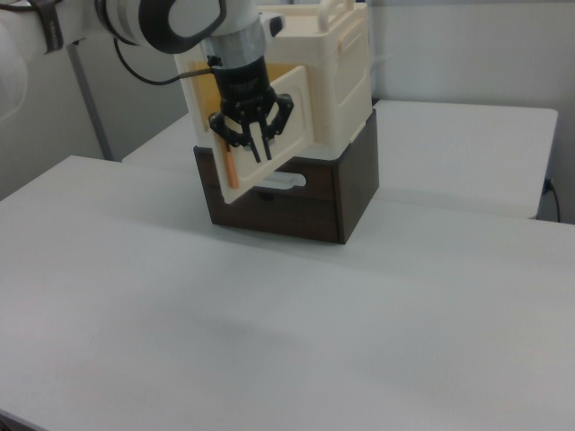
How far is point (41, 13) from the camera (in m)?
0.62
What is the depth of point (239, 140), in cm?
84.1
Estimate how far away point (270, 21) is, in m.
0.76
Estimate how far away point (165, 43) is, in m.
0.63
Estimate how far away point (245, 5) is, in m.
0.70
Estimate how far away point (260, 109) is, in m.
0.81
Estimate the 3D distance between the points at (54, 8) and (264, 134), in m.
0.34
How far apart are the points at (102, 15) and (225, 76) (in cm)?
17.1
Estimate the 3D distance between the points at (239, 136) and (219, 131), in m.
0.04
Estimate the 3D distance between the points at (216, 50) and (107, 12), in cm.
14.1
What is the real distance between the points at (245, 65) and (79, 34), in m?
0.21
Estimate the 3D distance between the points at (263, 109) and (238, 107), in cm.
3.7
